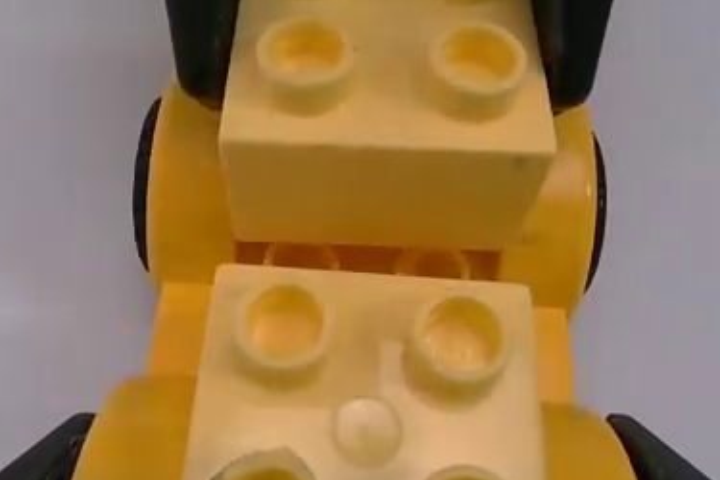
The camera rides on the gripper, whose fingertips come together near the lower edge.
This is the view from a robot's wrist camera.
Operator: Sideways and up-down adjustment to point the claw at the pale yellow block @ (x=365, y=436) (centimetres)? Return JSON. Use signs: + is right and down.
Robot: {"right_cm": 0.2, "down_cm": -2.5}
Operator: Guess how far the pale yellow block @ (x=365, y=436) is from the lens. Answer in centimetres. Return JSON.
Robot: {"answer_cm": 6.5}
